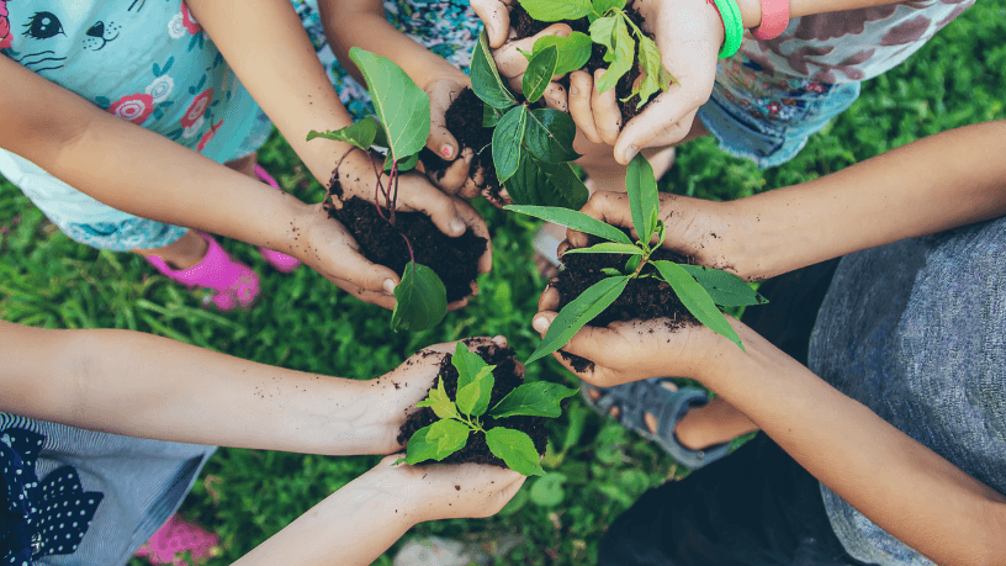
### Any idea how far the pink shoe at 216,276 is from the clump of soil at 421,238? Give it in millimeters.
334 millimeters.

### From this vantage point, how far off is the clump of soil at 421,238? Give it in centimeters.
40.2 centimeters.

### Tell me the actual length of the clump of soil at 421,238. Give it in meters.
0.100 meters.

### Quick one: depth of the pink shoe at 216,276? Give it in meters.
0.644 meters.

